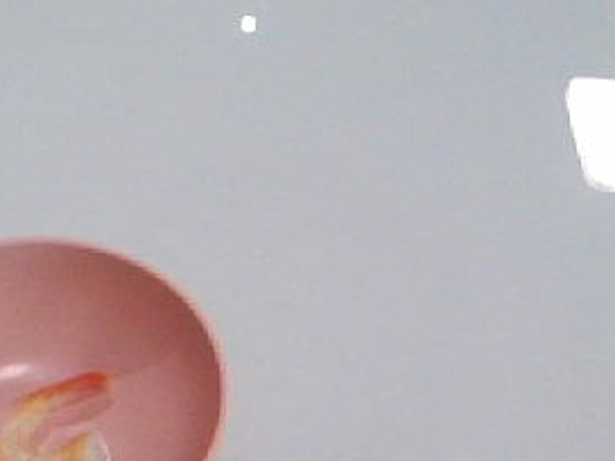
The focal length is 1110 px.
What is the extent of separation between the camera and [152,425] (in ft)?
1.317

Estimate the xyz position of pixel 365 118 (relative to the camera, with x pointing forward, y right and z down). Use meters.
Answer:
(0.563, 0.029, -0.056)

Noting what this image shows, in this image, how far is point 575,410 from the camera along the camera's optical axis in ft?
1.515

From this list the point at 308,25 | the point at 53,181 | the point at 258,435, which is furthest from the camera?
the point at 308,25

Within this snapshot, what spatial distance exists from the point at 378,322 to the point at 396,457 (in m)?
0.065

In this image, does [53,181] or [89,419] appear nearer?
[89,419]

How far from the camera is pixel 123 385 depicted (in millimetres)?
415

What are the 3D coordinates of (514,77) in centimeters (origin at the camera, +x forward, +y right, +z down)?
(59.9, 10.8, -8.0)

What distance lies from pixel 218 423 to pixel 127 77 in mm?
250

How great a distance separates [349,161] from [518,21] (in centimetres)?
15.7

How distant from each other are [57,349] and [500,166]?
244 mm

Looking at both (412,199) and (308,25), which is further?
(308,25)

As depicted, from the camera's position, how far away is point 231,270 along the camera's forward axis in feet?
1.591

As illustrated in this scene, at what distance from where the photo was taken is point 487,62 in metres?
0.607

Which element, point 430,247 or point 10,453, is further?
point 430,247

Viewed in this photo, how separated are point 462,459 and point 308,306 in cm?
9.1

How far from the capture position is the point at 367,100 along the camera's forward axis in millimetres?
573

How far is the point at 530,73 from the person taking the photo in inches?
23.78

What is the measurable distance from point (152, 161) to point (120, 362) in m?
0.135

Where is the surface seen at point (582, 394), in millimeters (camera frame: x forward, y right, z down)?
(467, 112, 67)

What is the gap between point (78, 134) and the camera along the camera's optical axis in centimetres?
52.8

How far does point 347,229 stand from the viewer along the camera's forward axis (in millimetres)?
511

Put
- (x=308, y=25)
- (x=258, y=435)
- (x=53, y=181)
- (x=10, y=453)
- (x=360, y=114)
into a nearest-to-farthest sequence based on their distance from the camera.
(x=10, y=453) < (x=258, y=435) < (x=53, y=181) < (x=360, y=114) < (x=308, y=25)
